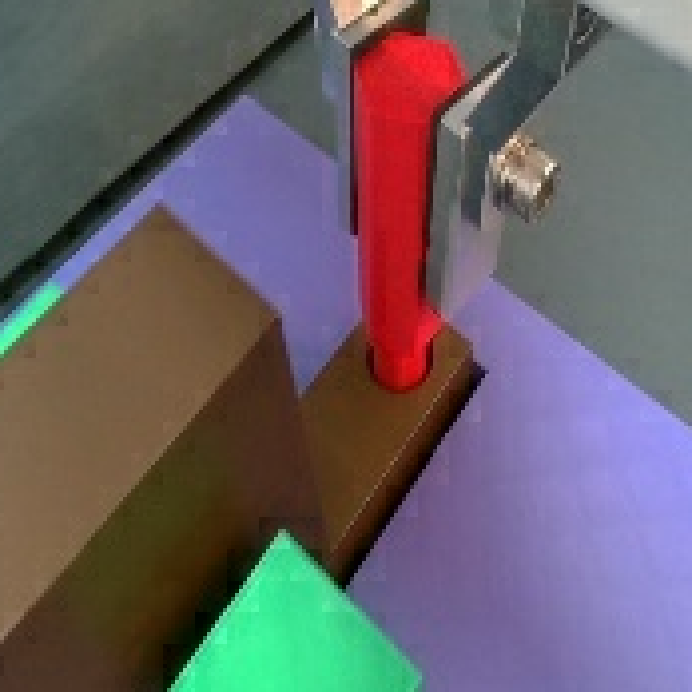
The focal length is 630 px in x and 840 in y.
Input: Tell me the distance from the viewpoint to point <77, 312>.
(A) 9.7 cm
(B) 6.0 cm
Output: (A) 9.7 cm
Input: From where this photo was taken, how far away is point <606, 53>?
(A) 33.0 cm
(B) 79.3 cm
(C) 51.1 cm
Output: (A) 33.0 cm
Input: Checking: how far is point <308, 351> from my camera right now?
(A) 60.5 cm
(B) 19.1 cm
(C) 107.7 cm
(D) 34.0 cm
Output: (B) 19.1 cm
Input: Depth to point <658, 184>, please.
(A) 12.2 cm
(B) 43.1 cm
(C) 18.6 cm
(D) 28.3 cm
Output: (D) 28.3 cm
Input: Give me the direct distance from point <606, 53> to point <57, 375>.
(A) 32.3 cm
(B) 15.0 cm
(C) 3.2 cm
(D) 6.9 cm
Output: (A) 32.3 cm
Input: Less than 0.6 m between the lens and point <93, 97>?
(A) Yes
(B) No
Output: (A) Yes
